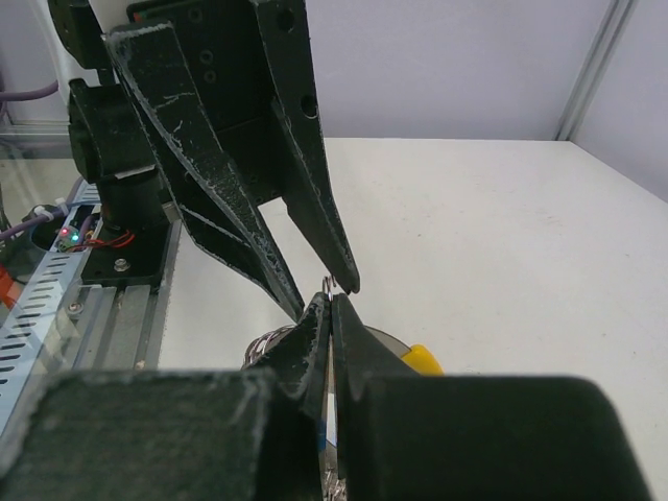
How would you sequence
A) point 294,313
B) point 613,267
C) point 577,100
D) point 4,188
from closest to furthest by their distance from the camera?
1. point 294,313
2. point 613,267
3. point 4,188
4. point 577,100

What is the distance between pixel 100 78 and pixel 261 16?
0.267 m

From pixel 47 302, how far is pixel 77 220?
12.7 cm

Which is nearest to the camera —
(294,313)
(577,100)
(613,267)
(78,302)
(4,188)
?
(294,313)

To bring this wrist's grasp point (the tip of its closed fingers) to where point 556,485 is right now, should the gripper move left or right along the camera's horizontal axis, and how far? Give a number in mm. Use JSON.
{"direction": "right", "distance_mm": 17}

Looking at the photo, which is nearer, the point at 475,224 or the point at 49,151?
the point at 475,224

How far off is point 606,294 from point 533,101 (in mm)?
506

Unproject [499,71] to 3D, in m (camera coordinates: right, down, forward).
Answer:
(0.299, -0.332, 0.736)

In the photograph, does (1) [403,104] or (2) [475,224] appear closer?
(2) [475,224]

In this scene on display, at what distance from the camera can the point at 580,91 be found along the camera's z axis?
77.6 centimetres

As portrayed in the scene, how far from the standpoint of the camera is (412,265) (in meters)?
0.436

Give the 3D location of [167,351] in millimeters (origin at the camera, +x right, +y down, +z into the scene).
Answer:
(-134, 78, 323)

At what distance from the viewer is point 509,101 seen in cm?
77.7

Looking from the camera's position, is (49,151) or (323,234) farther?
(49,151)

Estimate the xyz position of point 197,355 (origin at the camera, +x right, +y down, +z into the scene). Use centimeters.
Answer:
(-11.0, 8.1, 32.2)

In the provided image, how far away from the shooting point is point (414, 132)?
77.8cm

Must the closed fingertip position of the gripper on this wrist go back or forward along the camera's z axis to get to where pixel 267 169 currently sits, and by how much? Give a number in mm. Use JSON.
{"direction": "forward", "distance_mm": 42}

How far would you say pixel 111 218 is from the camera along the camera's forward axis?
41.7cm

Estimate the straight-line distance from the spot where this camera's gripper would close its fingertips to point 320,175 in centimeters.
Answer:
5.4

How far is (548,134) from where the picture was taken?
84.0 centimetres

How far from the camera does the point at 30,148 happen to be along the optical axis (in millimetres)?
615

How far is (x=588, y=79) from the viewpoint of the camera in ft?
2.494

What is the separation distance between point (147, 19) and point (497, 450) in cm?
16.0

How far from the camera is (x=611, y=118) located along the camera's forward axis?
72.2cm

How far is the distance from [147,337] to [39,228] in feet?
0.719

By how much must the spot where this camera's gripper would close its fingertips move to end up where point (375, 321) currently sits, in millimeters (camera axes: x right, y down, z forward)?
(37, 44, 218)

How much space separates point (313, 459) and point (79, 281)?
1.297ft
